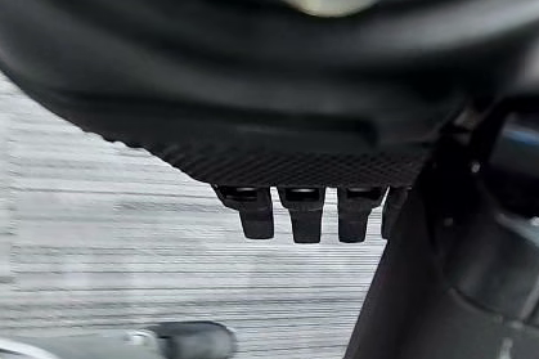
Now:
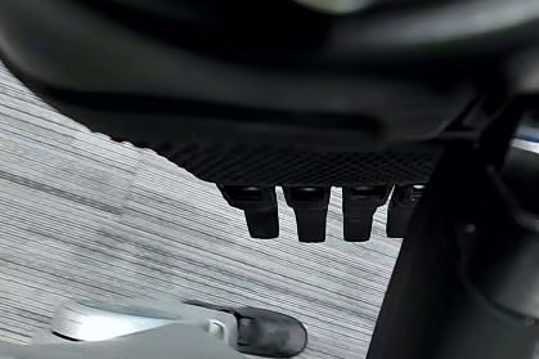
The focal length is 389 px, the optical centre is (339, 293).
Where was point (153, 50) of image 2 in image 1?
on the gripper
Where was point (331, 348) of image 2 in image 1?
[284, 343]
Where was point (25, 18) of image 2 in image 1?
on the gripper
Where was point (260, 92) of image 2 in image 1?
on the gripper
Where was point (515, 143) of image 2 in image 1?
moved
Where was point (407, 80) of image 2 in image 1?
on the gripper
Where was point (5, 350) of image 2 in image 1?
out of view
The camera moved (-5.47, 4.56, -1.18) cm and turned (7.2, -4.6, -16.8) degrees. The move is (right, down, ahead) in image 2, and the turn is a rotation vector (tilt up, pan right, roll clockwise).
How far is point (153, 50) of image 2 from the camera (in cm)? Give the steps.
Same point in image 1: it moves with the camera, so can't triangulate
Depth by eye ~ 4.5 cm
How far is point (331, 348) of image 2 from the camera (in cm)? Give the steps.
Same point in image 1: (284, 343)
Lens distortion: small
Corrected for the turn = (284, 343) rotated by (-7.2, 4.6, 16.8) degrees = (295, 378)
Parallax in x = 295 - 331 = -36 px
Pixels from centre = 295 - 339 = -44 px
Depth = (focal length * move right - pixels from centre * move ahead) / parallax = (389 * (-5.47) - (-44) * (-1.18)) / (-36) = (-2127.83 - 51.92) / (-36) = -2179.75 / (-36) = 60.5 cm
